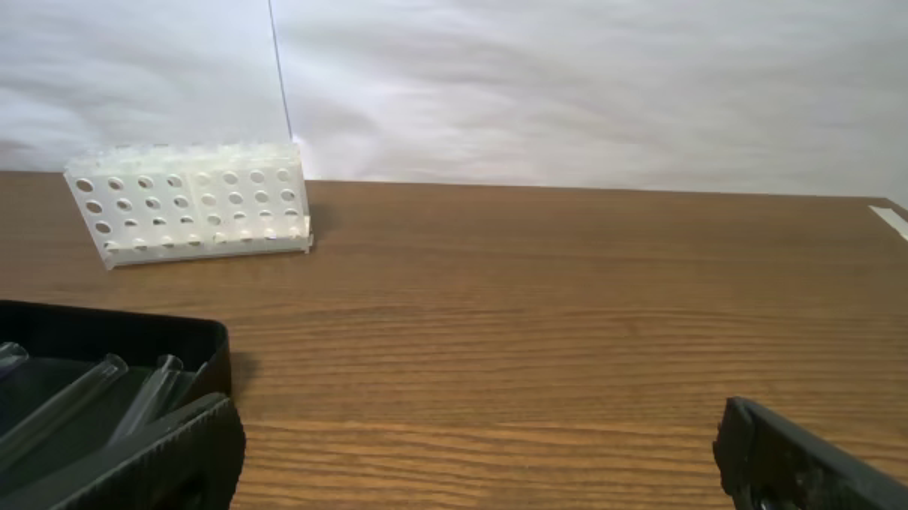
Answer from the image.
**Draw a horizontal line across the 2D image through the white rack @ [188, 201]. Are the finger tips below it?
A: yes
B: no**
A: yes

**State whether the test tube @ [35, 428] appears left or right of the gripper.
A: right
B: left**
B: left

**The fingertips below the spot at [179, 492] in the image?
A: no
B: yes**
A: no

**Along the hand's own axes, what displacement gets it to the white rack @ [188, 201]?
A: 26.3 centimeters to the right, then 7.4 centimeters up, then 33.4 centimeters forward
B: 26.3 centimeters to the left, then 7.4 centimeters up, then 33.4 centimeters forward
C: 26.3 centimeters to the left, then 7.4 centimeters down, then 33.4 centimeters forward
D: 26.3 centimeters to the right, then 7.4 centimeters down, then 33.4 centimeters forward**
C: 26.3 centimeters to the left, then 7.4 centimeters down, then 33.4 centimeters forward

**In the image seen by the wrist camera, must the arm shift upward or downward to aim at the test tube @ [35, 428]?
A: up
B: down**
B: down

